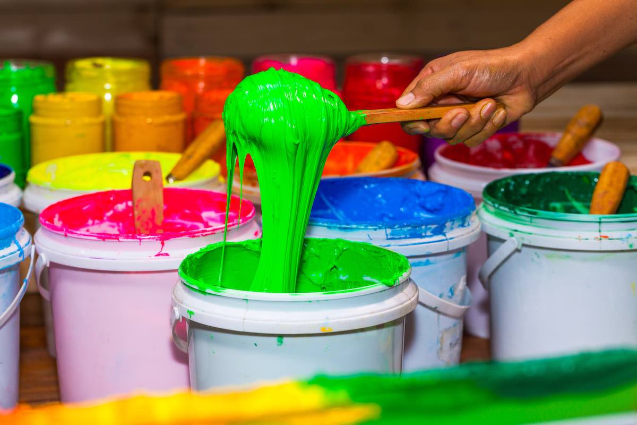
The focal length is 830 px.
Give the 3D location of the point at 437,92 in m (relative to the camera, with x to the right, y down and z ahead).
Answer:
(0.29, -0.29, 1.99)

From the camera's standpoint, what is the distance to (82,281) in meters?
1.83

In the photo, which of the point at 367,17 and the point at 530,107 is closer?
the point at 530,107

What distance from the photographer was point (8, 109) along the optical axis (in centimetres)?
254

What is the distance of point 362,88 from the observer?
3039mm

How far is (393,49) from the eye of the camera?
18.1 ft

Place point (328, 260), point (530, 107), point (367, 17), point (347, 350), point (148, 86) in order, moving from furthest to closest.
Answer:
point (367, 17), point (148, 86), point (530, 107), point (328, 260), point (347, 350)

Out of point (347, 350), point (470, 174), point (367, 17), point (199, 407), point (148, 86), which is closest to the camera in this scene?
point (199, 407)

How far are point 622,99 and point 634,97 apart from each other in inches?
3.8

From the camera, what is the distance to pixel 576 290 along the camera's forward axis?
2.01m

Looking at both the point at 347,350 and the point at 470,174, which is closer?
the point at 347,350

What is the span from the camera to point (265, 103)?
5.11 ft

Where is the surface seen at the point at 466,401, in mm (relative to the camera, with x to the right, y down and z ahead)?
(137, 174, 765)

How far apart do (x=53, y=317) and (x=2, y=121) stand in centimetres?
79

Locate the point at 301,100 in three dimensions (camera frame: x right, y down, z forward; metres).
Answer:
(-0.03, -0.21, 1.58)

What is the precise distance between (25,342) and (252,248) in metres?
1.11

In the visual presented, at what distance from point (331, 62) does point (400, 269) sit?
1.75 m

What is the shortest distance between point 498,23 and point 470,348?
342cm

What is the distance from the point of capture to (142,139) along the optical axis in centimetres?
262

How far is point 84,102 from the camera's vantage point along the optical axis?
2.57 metres

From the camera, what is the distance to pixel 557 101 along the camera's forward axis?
185 inches

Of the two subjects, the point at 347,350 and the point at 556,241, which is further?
the point at 556,241

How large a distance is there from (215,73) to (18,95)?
0.71m
